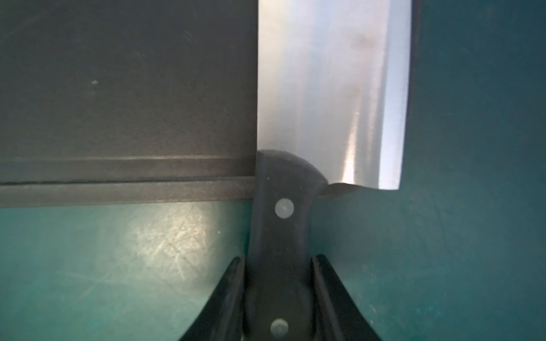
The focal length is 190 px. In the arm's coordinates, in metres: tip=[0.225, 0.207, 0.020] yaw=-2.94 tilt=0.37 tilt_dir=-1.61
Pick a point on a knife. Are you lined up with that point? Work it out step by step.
Knife: at (331, 88)
Where the gripper would land: (281, 277)
Error right in the picture ≈ 0.023 m
Error up in the picture ≈ 0.086 m
Picture right, in the arm's axes = (cos(yaw), sin(yaw)) = (cos(-2.94), sin(-2.94)) = (-0.980, -0.200)
Picture up, in the arm's axes = (-sin(yaw), cos(yaw)) = (0.200, -0.980)
Move = error right × picture right + error up × picture up = 0.023 × (-0.980, -0.200) + 0.086 × (0.200, -0.980) = (-0.005, -0.089) m
Goal = tip + move = (0.225, 0.207) + (-0.005, -0.089) = (0.220, 0.118) m
Distance to move = √((-0.005)² + (-0.089)²) = 0.089 m
Lined up (within 0.02 m)? 0.089 ≥ 0.02, so no
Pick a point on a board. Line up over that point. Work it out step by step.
Board: at (118, 74)
Where the gripper would land: (281, 277)
Error right in the picture ≈ -0.074 m
Error up in the picture ≈ 0.090 m
Picture right, in the arm's axes = (cos(yaw), sin(yaw)) = (cos(-2.94), sin(-2.94)) = (-0.980, -0.200)
Picture up, in the arm's axes = (-sin(yaw), cos(yaw)) = (0.200, -0.980)
Move = error right × picture right + error up × picture up = -0.074 × (-0.980, -0.200) + 0.090 × (0.200, -0.980) = (0.091, -0.073) m
Goal = tip + move = (0.225, 0.207) + (0.091, -0.073) = (0.316, 0.134) m
Distance to move = √(0.091² + (-0.073)²) = 0.117 m
Lined up already (within 0.02 m)? 0.117 ≥ 0.02, so no
